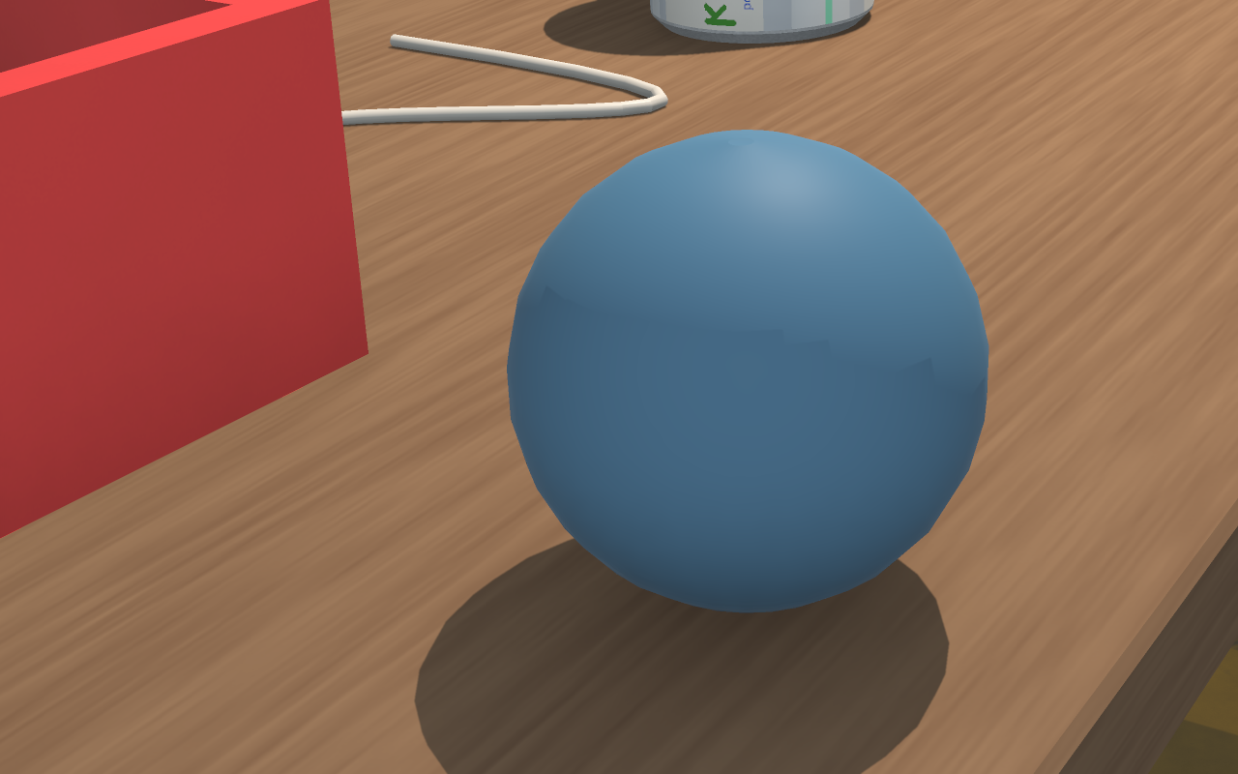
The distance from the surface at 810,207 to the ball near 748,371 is 2.6 cm.
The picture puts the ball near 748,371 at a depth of 25.8 cm.
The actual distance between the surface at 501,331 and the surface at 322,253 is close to 4.5 cm.
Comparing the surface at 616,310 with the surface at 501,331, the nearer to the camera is the surface at 616,310.
